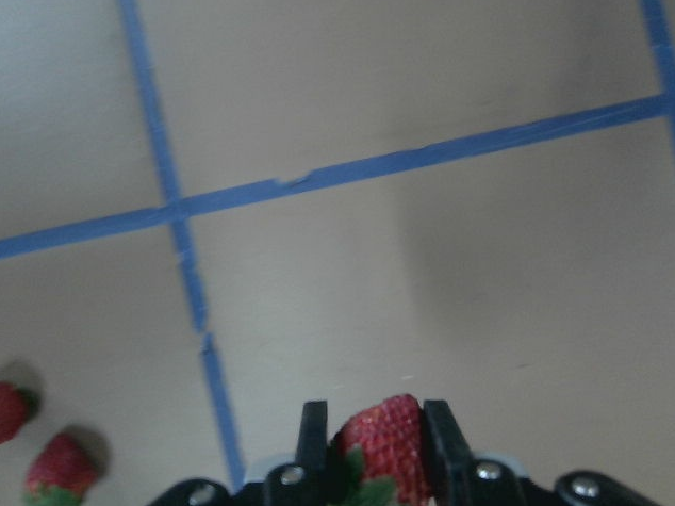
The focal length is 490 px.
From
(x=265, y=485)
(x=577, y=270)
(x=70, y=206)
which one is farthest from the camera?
(x=70, y=206)

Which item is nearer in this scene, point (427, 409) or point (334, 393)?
point (427, 409)

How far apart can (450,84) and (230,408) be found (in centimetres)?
19.3

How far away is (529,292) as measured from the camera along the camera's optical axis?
0.775 feet

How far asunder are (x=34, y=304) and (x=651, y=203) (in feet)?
1.018

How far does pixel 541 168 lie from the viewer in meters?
0.233

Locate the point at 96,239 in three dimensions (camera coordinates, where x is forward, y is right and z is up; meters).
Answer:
(0.254, -0.124, 0.007)

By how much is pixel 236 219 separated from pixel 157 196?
1.69 inches

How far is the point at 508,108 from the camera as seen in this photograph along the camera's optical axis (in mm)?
233

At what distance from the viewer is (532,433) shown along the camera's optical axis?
23.9 cm

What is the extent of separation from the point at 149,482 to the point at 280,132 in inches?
7.57

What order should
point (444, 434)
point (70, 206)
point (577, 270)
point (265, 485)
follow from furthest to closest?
point (70, 206)
point (577, 270)
point (444, 434)
point (265, 485)

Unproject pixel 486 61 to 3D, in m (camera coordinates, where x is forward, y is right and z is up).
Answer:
(0.233, 0.070, 0.090)

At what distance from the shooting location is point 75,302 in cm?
25.6

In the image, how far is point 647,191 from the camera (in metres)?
0.229

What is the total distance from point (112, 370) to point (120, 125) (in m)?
0.126

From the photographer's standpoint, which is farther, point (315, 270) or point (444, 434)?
point (315, 270)

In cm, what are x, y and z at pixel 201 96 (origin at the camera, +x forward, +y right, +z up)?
(24.6, -6.7, 7.8)

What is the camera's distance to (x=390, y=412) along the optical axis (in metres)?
0.146

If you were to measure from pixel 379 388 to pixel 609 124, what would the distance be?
0.545 ft

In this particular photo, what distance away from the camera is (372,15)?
237mm

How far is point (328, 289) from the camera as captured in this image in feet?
0.802

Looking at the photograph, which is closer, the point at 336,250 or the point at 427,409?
the point at 427,409
